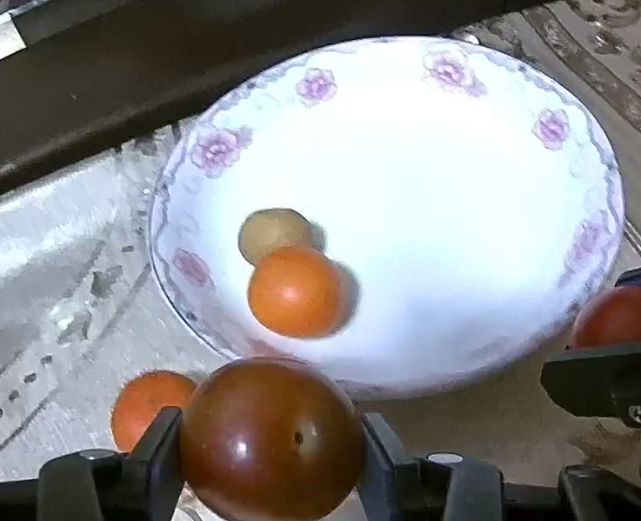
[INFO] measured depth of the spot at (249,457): 5 inches
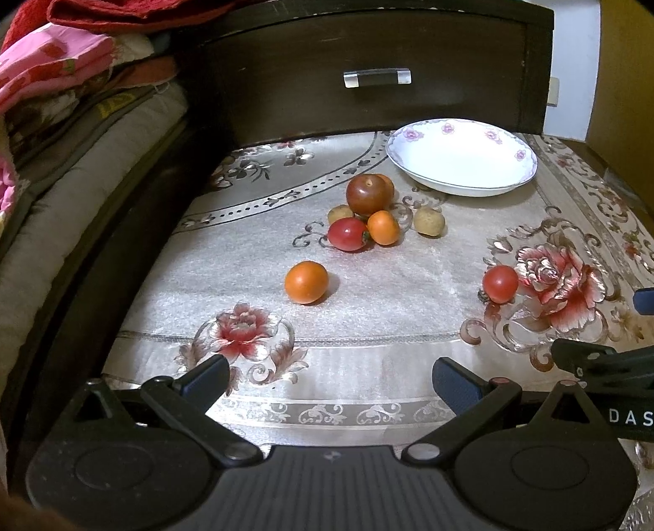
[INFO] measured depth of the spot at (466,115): 15 inches
